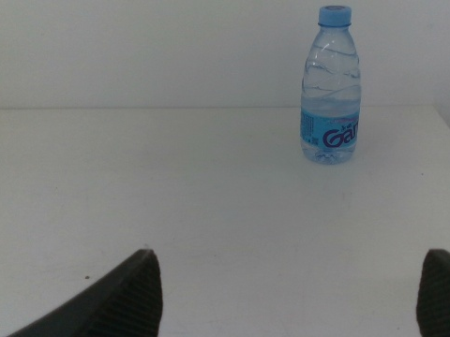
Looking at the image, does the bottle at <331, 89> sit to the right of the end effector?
yes
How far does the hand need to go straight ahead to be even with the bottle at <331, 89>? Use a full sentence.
The fingertips would draw even with the bottle at <331, 89> after a forward move of 13.4 in.
